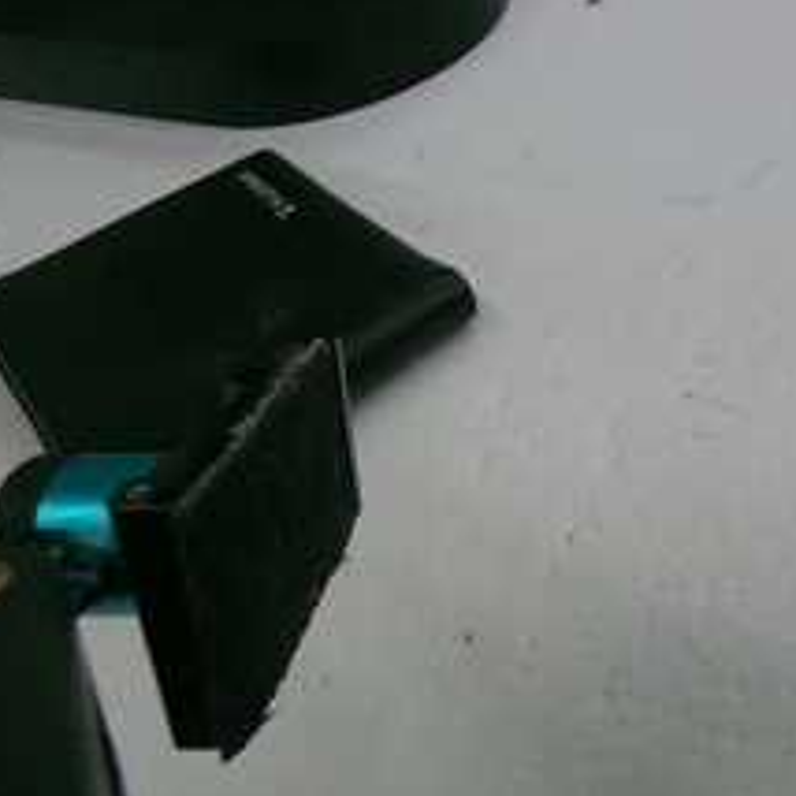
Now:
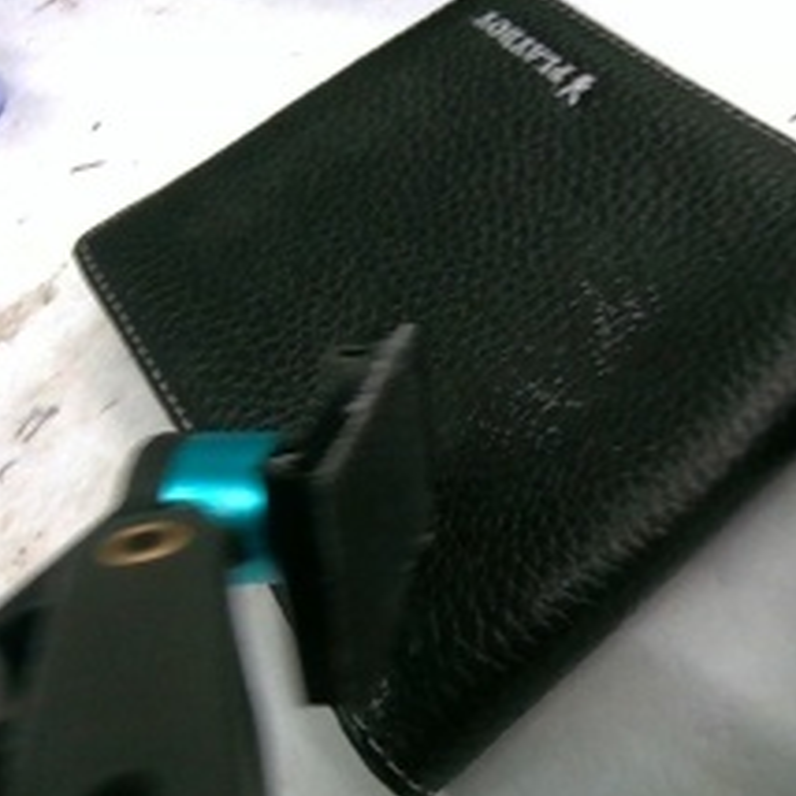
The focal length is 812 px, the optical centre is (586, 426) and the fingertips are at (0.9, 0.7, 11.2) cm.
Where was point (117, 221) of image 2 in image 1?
out of view
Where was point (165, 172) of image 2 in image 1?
[30, 260]
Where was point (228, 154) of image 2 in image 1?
[72, 248]
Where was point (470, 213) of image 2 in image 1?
[207, 274]
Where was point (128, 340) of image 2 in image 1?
out of view
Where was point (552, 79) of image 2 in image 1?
[273, 207]
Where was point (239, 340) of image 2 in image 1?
[73, 358]
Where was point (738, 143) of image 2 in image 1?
[365, 237]
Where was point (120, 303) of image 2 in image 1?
out of view
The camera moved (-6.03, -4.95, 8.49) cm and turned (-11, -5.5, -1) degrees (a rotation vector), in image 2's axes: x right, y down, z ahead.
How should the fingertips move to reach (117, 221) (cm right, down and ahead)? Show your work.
Match in image 1: out of view, so can't triangulate
Estimated depth ≈ 14.1 cm
Right of the camera = (x − centre x) × depth / focal length = (117 − 586) × 14.1 / 812 = -8.1 cm
Down from the camera = (y − centre y) × depth / focal length = (221 − 426) × 14.1 / 812 = -3.6 cm
From the fingertips = (right, down, depth) − fingertips = (-8.1, -3.6, 14.1) − (0.9, 0.7, 11.2) = (-9.0, -4.3, 2.9) cm
Is that point where the fingertips would close? no
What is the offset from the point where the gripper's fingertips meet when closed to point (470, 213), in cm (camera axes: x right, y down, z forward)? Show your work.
Match in image 1: (207, 274)
Lens distortion: small
With the camera's turn undone = (207, 274) rotated by (11, 5.5, 1) degrees = (284, 108)
Shift in x = 284 − 470 = -186 px
Pixels from centre = 284 − 586 = -302 px
Depth = (focal length × move right − pixels from centre × move ahead) / shift = (812 × (-6.03) − (-302) × 8.49) / (-186) = (-4896.36 − (-2563.98)) / (-186) = -2332.38 / (-186) = 12.5 cm
Right of the camera = (x − centre x) × depth / focal length = (470 − 586) × 12.5 / 812 = -1.8 cm
Down from the camera = (y − centre y) × depth / focal length = (213 − 426) × 12.5 / 812 = -3.3 cm
From the fingertips = (right, down, depth) − fingertips = (-1.8, -3.3, 12.5) − (0.9, 0.7, 11.2) = (-2.7, -4.0, 1.3) cm
Is that point where the fingertips would close? no
